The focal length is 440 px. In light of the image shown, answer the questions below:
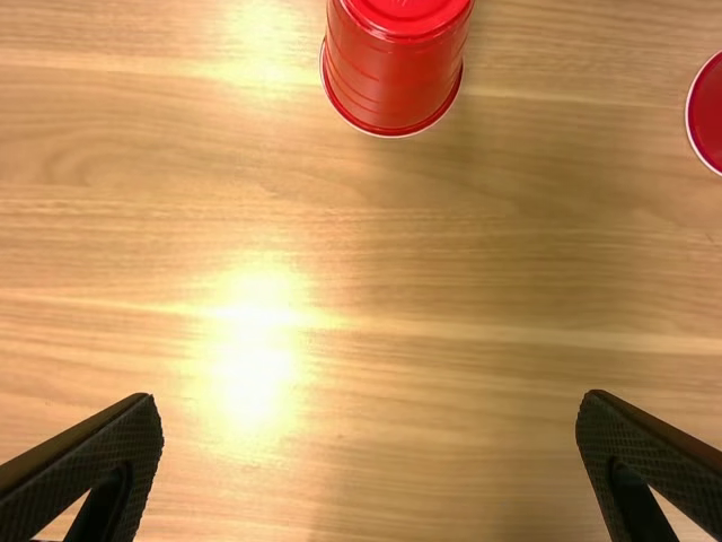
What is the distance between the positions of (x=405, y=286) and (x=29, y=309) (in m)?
0.263

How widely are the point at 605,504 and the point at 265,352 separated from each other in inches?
10.25

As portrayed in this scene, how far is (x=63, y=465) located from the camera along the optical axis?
62 mm

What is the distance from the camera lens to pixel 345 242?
0.302 meters

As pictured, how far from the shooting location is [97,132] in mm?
296

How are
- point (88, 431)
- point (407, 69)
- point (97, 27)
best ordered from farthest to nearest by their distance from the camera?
point (97, 27) → point (407, 69) → point (88, 431)

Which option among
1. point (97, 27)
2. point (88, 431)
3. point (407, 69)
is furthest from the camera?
point (97, 27)

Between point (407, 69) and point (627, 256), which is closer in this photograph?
point (407, 69)

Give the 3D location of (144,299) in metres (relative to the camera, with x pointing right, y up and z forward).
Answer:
(-0.153, -0.021, 0.305)

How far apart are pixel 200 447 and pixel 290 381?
0.269ft

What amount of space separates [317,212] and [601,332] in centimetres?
21.5

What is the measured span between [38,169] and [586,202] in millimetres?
375

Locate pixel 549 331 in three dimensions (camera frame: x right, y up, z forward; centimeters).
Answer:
(12.9, -4.4, 30.7)

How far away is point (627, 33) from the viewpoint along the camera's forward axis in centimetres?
29.1

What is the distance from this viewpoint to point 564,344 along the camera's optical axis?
30.8 cm

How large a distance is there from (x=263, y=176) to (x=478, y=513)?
0.283 meters

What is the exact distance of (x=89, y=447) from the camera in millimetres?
66

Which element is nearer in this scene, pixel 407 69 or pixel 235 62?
pixel 407 69

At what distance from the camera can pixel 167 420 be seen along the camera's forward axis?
312 mm

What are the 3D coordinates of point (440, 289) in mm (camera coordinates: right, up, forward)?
(52, -14, 305)

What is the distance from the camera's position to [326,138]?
0.973 ft

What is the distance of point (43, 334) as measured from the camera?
1.007 feet
